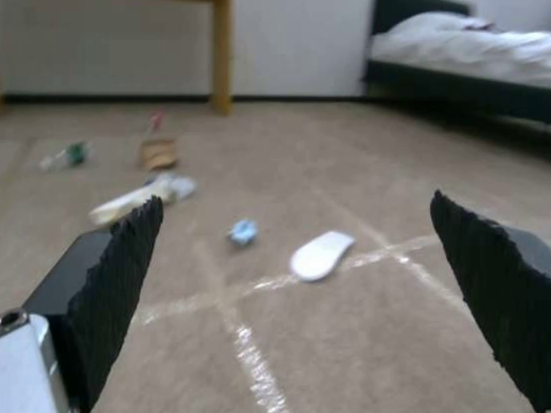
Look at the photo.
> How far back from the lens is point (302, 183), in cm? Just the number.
137.4
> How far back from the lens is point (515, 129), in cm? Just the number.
277.2
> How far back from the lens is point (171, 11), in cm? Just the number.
237.0
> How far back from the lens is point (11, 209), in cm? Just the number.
99.0
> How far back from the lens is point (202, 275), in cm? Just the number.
80.8
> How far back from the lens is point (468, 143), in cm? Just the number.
220.8
